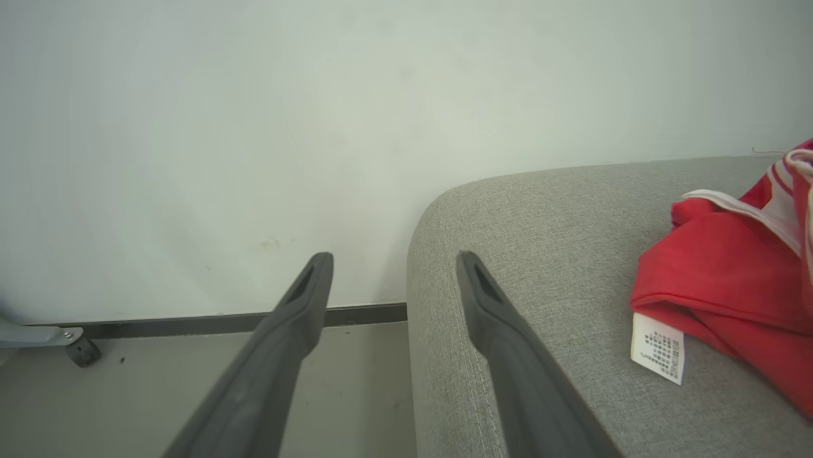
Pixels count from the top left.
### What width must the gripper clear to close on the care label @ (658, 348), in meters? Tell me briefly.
The estimated width of the care label @ (658, 348) is 0.027 m.

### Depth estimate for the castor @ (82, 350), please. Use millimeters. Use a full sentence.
Along the camera's viewing axis, the castor @ (82, 350) is 596 mm out.

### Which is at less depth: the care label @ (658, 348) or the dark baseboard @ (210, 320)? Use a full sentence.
Between the dark baseboard @ (210, 320) and the care label @ (658, 348), the nearer to the camera turns out to be the care label.

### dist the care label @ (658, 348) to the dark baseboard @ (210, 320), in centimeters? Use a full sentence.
Taking depth into account, the care label @ (658, 348) and the dark baseboard @ (210, 320) are 73.3 cm apart.

